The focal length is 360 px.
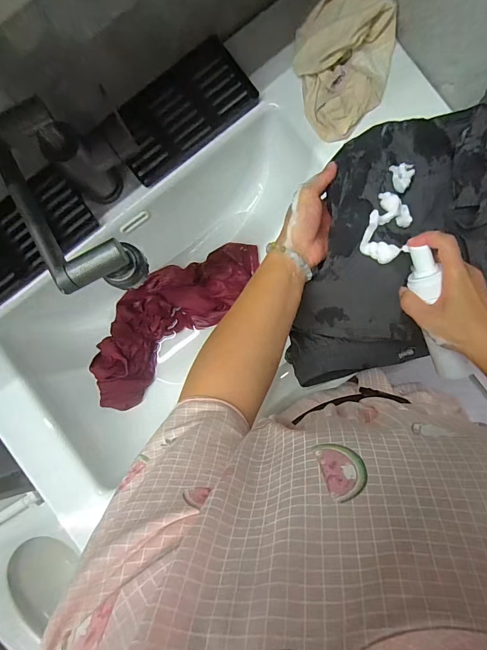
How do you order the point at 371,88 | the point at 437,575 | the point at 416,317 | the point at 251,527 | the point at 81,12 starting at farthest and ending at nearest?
the point at 371,88, the point at 81,12, the point at 416,317, the point at 251,527, the point at 437,575

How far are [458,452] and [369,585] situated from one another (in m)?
0.103

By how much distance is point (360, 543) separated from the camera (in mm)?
163

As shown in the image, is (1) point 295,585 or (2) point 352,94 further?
(2) point 352,94

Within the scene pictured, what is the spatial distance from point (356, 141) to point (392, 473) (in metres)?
0.372

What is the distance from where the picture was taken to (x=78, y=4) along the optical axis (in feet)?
1.399

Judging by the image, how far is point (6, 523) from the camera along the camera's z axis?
3.324 feet

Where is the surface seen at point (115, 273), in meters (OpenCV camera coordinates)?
(-0.133, -0.052, 0.394)

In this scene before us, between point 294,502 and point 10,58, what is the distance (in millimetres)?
567

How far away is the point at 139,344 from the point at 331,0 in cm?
56.9

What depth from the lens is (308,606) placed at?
0.145 meters

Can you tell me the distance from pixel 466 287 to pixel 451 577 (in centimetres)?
28.1

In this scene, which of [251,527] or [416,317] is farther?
[416,317]

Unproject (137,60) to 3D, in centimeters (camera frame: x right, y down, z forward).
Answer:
(-13.2, -33.5, 50.3)

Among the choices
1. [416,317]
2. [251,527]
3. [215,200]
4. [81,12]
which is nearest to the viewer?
[251,527]

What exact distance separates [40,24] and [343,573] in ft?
1.932

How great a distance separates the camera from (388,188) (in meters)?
0.396

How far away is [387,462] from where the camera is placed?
0.658ft

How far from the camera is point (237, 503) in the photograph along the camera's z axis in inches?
7.99

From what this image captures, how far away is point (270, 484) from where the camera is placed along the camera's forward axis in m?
0.212

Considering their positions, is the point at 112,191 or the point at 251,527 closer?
the point at 251,527

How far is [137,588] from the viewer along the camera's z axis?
0.167 m

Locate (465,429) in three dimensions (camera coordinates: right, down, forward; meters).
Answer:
(0.154, 0.073, 0.230)
